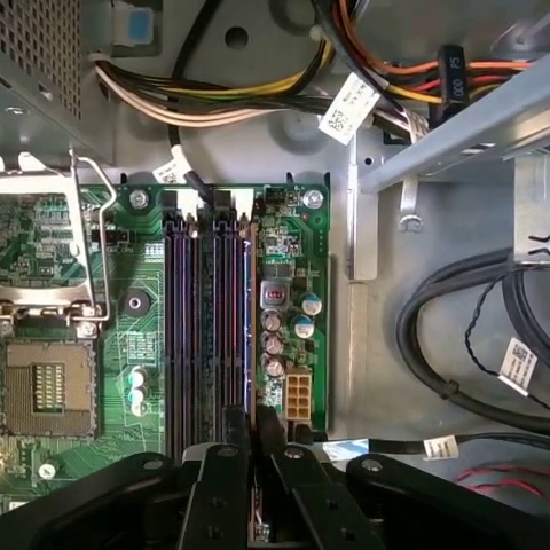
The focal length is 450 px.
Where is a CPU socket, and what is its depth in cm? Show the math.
Pixel: (49, 385)
Edge pixels: (2, 389), (93, 389)
Size in the image = 93 - 2 = 91 px
Real size ~ 3.9 cm
Distance = focal length * real size / size in the image = 450 * 3.9 / 91 = 19.3 cm
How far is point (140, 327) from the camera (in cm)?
19.0
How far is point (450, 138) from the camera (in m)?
0.10
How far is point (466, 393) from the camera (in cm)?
20.0
